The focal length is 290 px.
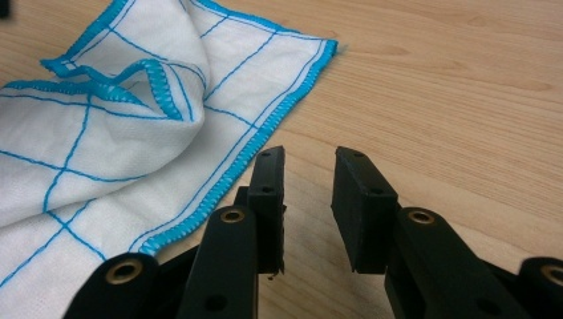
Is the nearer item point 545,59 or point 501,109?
point 501,109

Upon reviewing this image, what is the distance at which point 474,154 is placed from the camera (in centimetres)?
14.5

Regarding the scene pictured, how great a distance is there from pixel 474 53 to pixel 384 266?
0.597ft

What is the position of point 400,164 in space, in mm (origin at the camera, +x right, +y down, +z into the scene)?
(60, 2, 144)

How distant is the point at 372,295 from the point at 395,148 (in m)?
0.074

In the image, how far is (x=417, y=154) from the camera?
0.147m

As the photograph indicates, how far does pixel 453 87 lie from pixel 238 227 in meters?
0.168

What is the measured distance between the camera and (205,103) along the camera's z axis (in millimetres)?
173

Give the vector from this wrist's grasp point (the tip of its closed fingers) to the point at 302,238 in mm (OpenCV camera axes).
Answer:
(0, 28, 12)

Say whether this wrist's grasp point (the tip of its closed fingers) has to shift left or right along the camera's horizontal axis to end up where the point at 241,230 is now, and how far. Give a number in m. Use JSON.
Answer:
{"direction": "left", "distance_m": 0.018}

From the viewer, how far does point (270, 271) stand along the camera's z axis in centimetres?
7.9

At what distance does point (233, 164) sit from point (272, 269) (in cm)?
7.7

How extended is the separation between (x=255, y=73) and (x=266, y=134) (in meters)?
0.051

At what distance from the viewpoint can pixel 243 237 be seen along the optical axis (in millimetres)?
62

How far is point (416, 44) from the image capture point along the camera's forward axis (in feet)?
0.656

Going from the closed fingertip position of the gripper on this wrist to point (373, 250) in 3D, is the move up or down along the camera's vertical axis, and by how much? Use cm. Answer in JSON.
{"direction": "down", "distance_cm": 1.8}

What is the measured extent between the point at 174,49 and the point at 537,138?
0.207m

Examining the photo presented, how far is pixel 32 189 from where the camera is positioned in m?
0.124

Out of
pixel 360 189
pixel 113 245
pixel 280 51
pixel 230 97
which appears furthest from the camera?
pixel 280 51

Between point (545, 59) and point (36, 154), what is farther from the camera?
point (545, 59)

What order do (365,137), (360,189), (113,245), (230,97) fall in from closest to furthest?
(360,189) → (113,245) → (365,137) → (230,97)

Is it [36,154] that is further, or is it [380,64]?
[380,64]

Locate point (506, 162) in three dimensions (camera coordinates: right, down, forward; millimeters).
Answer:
(112, 2, 142)

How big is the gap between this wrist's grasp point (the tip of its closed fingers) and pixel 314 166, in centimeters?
3.4

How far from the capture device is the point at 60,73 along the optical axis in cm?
15.9

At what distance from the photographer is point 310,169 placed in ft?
0.472

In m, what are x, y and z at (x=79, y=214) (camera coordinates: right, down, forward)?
(-0.093, 0.026, 0.132)
